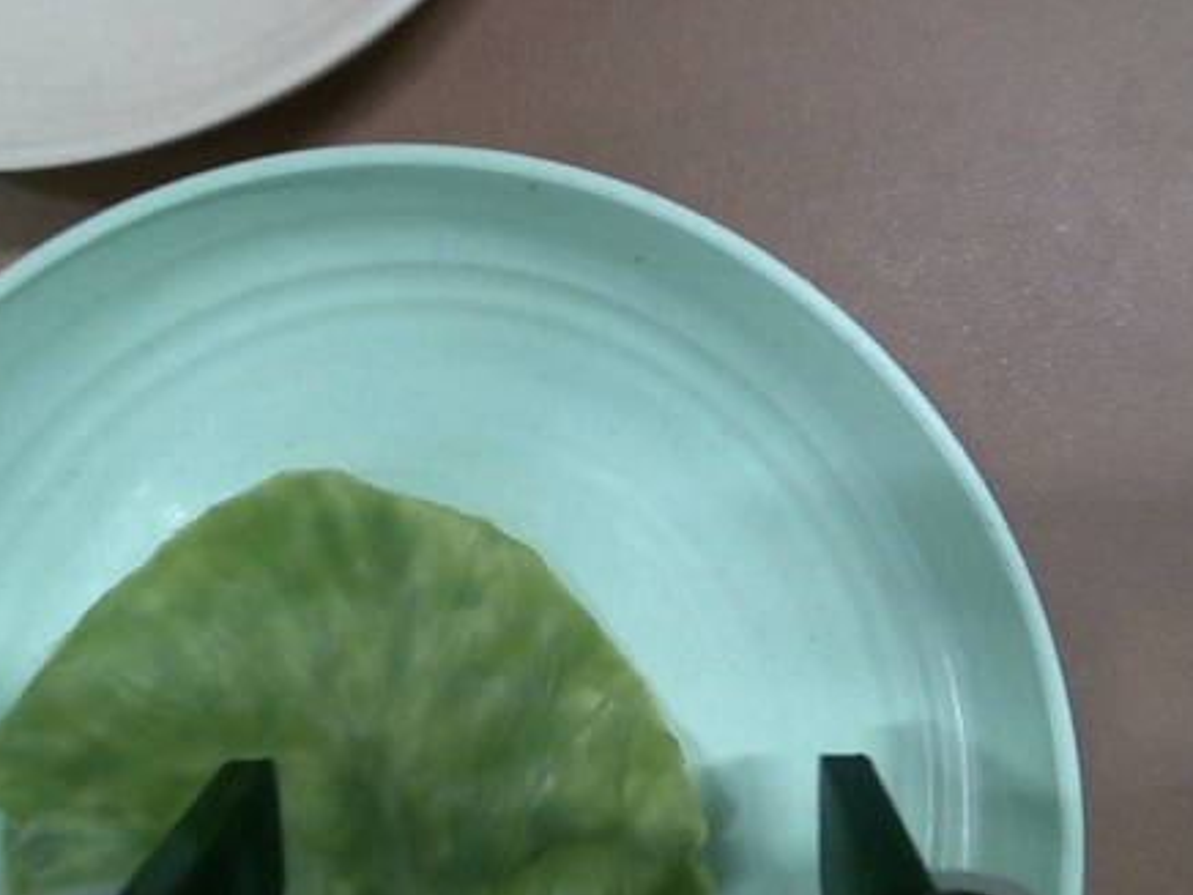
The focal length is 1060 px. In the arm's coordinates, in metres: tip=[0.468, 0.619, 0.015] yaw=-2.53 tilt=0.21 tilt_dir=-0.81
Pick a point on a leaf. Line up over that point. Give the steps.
Leaf: pixel (499, 882)
Where the gripper would land: (550, 781)
Offset right in the picture: about -0.006 m
Offset up in the picture: about -0.012 m
Picture right, in the arm's axes = (cos(yaw), sin(yaw)) = (cos(-2.53), sin(-2.53)) = (-0.819, -0.574)
Picture up, in the arm's axes = (-sin(yaw), cos(yaw)) = (0.574, -0.819)
Move = offset right * picture right + offset up * picture up = -0.006 * (-0.819, -0.574) + (-0.012) * (0.574, -0.819) = (-0.002, 0.013) m
Target = tip + move = (0.468, 0.619) + (-0.002, 0.013) = (0.466, 0.632) m
Distance to move = sqrt((-0.002)^2 + 0.013^2) = 0.013 m
Lined up already (within 0.02 m)? 0.013 < 0.02, so yes
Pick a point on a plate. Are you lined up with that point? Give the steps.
Plate: pixel (523, 343)
Where the gripper would land: (550, 781)
Offset right in the picture: about -0.003 m
Offset up in the picture: about 0.068 m
Picture right, in the arm's axes = (cos(yaw), sin(yaw)) = (cos(-2.53), sin(-2.53)) = (-0.819, -0.574)
Picture up, in the arm's axes = (-sin(yaw), cos(yaw)) = (0.574, -0.819)
Move = offset right * picture right + offset up * picture up = -0.003 * (-0.819, -0.574) + 0.068 * (0.574, -0.819) = (0.041, -0.054) m
Target = tip + move = (0.468, 0.619) + (0.041, -0.054) = (0.509, 0.565) m
Distance to move = sqrt(0.041^2 + (-0.054)^2) = 0.068 m
Lined up (within 0.02 m)? 0.068 >= 0.02, so no
